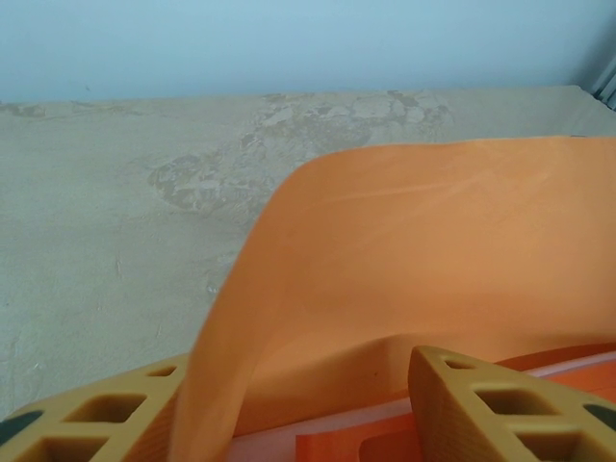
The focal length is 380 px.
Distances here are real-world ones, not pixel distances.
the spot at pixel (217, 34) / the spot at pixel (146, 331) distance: 37.8 centimetres.
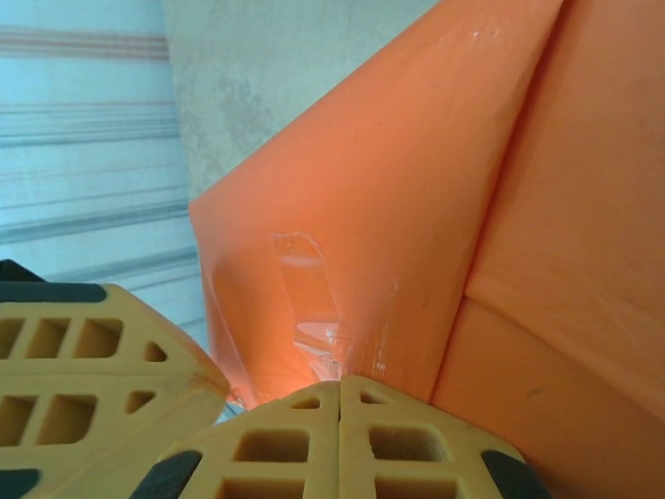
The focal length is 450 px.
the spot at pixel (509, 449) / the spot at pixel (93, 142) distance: 65.0 centimetres.
